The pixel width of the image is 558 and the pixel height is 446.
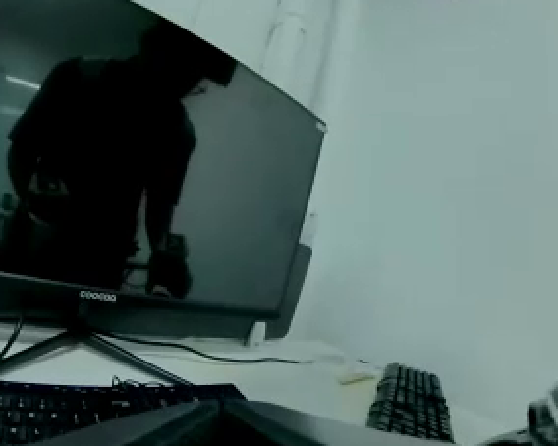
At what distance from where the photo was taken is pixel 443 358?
2.250 feet

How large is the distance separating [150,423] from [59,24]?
385 mm

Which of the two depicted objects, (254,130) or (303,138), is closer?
(254,130)

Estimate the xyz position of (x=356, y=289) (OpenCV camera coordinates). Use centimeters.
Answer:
(24.2, 20.0, 89.7)

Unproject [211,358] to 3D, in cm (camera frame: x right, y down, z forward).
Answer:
(-11.5, 23.9, 47.5)

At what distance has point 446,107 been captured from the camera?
2.864ft

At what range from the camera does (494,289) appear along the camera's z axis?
0.667 meters

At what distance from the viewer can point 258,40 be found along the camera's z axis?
73.1cm

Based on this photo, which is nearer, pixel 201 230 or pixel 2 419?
pixel 2 419

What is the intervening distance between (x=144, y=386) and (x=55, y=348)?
14.3 cm

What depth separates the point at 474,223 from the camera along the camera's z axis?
2.447 feet

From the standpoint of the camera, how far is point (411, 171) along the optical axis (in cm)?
89.7

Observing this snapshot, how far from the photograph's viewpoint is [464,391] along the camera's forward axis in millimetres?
624

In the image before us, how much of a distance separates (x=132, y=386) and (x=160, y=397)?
0.109 feet

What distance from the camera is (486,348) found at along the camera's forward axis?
24.89 inches

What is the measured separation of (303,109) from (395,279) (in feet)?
1.849

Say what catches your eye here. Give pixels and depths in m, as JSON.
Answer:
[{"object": "big dark monitor", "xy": [79, 181], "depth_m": 0.276}]

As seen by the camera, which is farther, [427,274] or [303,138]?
[427,274]
